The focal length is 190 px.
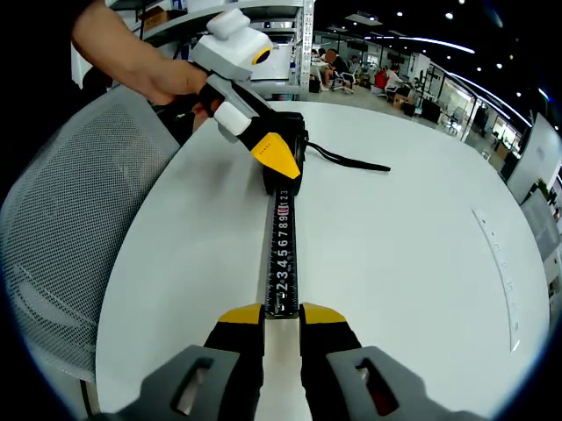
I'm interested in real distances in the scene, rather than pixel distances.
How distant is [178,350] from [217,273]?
0.276 feet

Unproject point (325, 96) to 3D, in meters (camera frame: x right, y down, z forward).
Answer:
(0.849, -2.495, 3.189)

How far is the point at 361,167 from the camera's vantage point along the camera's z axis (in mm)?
264

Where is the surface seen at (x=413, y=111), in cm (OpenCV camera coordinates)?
(310.7, -253.1, 313.9)

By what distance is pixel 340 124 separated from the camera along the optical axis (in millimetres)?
381

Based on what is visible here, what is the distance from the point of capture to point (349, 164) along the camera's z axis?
264 mm

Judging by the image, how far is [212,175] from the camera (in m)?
0.25

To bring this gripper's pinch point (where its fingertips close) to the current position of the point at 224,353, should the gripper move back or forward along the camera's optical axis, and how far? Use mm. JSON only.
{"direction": "back", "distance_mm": 71}

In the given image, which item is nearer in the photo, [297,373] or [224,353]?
[224,353]

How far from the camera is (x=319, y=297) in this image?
146 millimetres

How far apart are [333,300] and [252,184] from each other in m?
0.17

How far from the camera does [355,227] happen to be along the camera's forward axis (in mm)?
193

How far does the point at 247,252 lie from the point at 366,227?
131 mm

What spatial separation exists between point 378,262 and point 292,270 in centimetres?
9.3

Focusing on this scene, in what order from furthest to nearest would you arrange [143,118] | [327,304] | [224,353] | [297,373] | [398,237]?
[143,118] → [398,237] → [327,304] → [297,373] → [224,353]

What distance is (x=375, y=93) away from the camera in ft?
12.84

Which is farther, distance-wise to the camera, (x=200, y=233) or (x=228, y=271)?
(x=200, y=233)

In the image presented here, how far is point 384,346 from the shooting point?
113 mm

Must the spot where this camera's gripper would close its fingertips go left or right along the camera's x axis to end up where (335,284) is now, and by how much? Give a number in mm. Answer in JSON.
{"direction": "right", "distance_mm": 41}

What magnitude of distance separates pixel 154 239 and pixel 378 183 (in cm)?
30.5

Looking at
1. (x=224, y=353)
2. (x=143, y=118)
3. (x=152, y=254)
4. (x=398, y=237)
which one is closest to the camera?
(x=224, y=353)

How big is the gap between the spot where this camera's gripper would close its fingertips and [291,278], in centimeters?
1.7

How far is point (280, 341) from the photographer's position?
121 mm

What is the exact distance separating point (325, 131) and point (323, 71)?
14.326 feet

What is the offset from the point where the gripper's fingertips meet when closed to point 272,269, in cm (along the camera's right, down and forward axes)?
(-1.3, -2.2, 0.9)

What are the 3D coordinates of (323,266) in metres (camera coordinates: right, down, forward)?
(0.036, 0.046, 0.165)

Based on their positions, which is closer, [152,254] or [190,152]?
[152,254]
